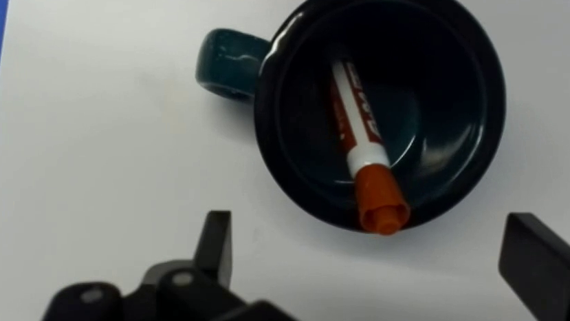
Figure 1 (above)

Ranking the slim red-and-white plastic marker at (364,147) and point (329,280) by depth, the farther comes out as point (329,280).
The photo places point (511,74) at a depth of 11.8 in.
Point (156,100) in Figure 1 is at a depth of 11.5 in.
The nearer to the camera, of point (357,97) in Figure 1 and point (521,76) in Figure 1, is point (357,97) in Figure 1.
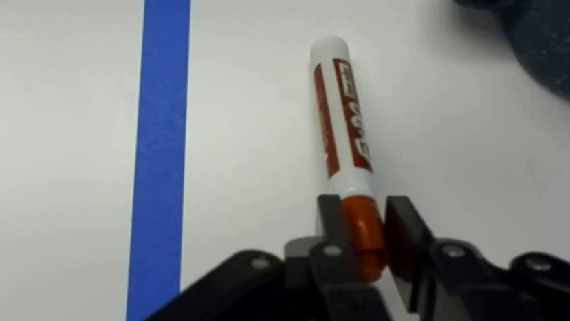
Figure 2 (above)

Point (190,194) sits 9.3 in from the camera.
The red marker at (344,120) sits 7.7 in from the camera.
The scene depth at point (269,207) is 9.2 in.
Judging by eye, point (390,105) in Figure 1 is 11.2 in from the camera.
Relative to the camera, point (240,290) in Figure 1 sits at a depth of 11.7 in.
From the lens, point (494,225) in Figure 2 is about 9.1 in away.
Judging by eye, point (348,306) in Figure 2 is 3.8 in from the camera.
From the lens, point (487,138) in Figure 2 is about 9.5 in away.
